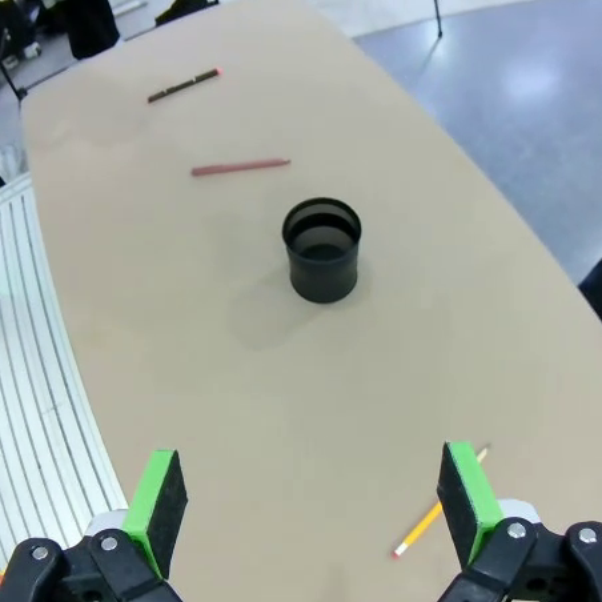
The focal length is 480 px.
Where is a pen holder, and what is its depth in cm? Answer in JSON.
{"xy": [322, 228], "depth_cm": 55.7}
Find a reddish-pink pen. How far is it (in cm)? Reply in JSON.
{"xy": [207, 169], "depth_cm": 66.1}
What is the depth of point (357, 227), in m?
0.497
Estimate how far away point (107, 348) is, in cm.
56.6
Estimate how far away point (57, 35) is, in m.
2.418
